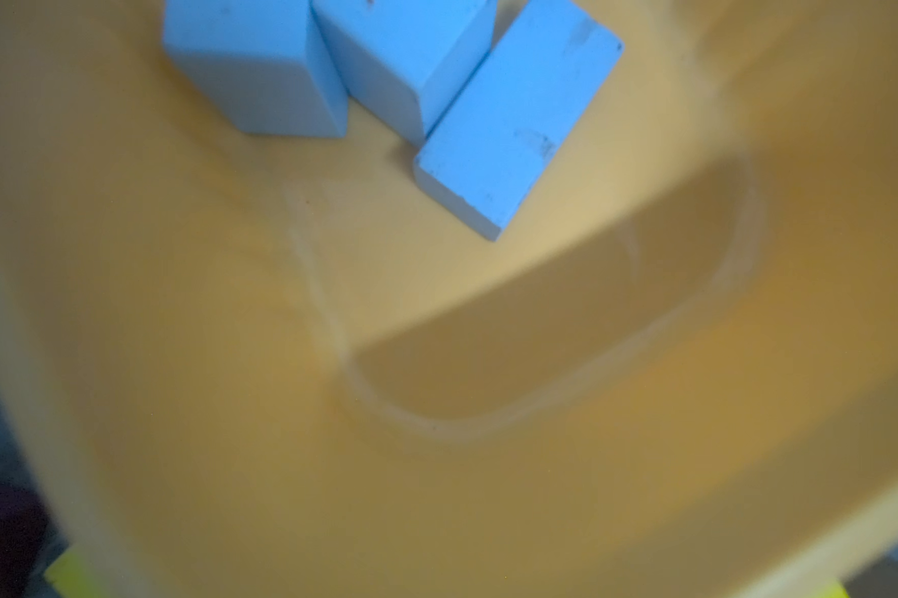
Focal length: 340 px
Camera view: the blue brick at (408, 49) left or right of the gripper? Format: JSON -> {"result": "left"}
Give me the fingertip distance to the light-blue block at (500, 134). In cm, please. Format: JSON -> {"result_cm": 9.3}
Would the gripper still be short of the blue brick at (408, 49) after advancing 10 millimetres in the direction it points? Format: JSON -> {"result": true}
